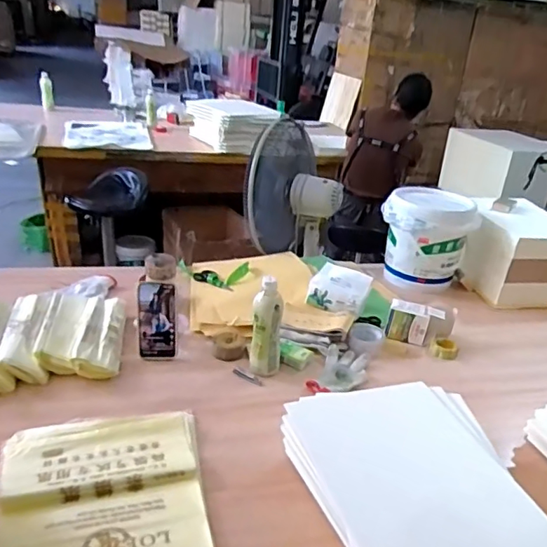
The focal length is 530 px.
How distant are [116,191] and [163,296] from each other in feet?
4.898

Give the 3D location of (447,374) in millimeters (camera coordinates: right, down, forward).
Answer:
(400, 233, 1175)

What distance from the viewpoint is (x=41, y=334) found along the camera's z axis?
1.114 m

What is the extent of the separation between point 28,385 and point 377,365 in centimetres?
71.7

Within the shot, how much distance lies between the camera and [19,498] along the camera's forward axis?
75.9 centimetres

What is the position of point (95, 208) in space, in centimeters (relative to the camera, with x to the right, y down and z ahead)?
(-77.3, -26.8, 245.5)

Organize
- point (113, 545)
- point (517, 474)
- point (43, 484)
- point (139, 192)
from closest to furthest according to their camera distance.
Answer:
point (113, 545) → point (43, 484) → point (517, 474) → point (139, 192)

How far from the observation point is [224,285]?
1443 mm

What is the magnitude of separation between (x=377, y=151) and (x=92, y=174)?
133.6 cm

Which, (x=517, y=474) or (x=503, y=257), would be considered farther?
(x=503, y=257)

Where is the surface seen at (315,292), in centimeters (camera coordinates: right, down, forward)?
(10.8, 5.2, 134.1)

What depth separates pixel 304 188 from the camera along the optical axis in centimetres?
163.6

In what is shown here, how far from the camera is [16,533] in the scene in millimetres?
713

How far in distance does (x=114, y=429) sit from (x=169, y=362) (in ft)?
0.815

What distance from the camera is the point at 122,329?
1194 millimetres

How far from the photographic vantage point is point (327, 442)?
2.658ft

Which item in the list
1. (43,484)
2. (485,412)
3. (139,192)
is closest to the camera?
(43,484)

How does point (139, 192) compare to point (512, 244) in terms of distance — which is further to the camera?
point (139, 192)

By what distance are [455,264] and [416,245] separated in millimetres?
165

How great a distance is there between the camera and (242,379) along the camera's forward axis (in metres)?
1.102

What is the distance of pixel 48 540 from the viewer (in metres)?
0.705

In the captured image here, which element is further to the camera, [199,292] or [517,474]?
[199,292]

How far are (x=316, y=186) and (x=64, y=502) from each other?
112.3 cm
